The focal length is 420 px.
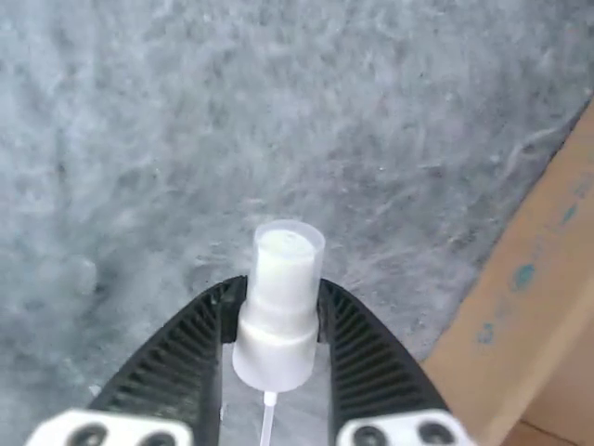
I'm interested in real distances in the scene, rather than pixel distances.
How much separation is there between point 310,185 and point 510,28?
3.44 inches

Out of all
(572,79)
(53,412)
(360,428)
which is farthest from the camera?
(53,412)

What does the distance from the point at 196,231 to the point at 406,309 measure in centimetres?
9.3

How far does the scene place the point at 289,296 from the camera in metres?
0.113

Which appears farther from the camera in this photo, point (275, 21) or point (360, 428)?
point (275, 21)

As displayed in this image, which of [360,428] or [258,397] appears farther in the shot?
[258,397]

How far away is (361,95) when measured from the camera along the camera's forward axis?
0.153 meters

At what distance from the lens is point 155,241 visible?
179 mm

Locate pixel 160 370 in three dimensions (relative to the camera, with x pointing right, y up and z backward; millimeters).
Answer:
(-28, -32, -90)

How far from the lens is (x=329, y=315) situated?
115 millimetres

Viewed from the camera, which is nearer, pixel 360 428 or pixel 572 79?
pixel 360 428

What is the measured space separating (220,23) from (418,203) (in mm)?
98

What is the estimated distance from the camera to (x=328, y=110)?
15.6 centimetres

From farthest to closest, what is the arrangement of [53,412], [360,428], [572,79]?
[53,412], [572,79], [360,428]

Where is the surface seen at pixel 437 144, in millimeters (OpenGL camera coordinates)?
(53, 28, -156)

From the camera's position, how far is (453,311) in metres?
0.173

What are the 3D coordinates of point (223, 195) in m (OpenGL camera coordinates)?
(-0.028, 0.010, -0.168)

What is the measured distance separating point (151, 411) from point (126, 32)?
13.2 centimetres

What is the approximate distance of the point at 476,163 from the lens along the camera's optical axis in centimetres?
15.7

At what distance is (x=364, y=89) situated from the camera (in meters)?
0.153

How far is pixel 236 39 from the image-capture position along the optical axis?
151mm

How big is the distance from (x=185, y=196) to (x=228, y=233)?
23mm

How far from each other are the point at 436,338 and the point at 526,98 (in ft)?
0.325
